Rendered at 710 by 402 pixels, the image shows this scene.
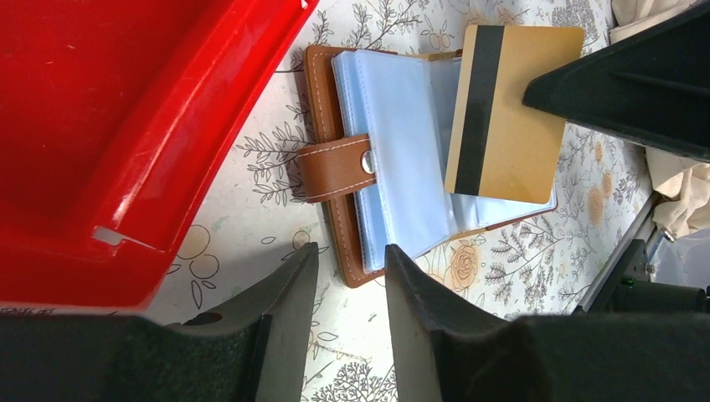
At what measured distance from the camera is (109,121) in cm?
10.8

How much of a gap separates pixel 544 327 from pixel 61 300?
0.242ft

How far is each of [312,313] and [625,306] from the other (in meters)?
0.348

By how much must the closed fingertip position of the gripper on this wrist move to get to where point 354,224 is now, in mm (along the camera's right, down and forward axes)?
(1, -10, 8)

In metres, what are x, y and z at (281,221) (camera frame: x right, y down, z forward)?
(-0.030, 0.007, 0.144)

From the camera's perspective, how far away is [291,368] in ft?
0.302

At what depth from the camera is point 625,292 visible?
0.348 m

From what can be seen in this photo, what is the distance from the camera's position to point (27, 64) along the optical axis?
0.097m

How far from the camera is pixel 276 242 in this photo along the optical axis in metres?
0.142

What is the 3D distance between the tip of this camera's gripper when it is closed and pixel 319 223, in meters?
0.018

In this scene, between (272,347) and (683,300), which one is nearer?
(272,347)

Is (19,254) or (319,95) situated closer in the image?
(19,254)

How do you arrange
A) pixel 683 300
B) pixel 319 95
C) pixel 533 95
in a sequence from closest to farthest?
pixel 319 95, pixel 533 95, pixel 683 300

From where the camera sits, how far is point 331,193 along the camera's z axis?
139mm

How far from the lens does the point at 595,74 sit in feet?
0.530

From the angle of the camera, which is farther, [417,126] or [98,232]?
[417,126]

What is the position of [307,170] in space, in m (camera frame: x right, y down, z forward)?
(-0.019, -0.013, 0.137)

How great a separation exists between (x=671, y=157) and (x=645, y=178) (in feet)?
0.268

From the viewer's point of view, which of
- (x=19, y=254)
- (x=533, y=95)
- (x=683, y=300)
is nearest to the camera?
(x=19, y=254)

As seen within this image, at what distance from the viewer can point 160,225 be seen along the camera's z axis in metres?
0.084

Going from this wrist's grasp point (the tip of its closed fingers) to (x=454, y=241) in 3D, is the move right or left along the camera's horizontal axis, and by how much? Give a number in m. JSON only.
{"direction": "right", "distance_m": 0.059}

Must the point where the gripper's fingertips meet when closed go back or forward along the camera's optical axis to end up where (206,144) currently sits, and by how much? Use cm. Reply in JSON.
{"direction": "back", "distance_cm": 5.7}

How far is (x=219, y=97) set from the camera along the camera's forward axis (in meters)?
0.092

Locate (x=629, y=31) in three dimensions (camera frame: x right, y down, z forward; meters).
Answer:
(0.291, -0.185, 0.380)

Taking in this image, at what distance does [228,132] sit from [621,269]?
1.396ft

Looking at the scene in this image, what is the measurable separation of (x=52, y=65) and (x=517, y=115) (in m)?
0.182

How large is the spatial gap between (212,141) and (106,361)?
72mm
